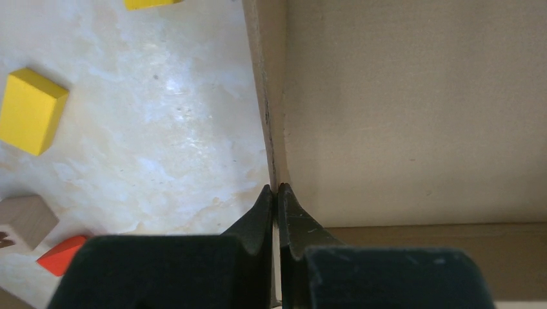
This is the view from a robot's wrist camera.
Could you check if point (513, 120) is closer to the camera than 3.1 inches?
(a) No (b) Yes
a
Give the depth of point (406, 190) relative to the camera.
(a) 2 inches (b) 15 inches (c) 4 inches (d) 8 inches
d
Point (351, 163) is how far from the camera?
(a) 4 inches (b) 8 inches
b
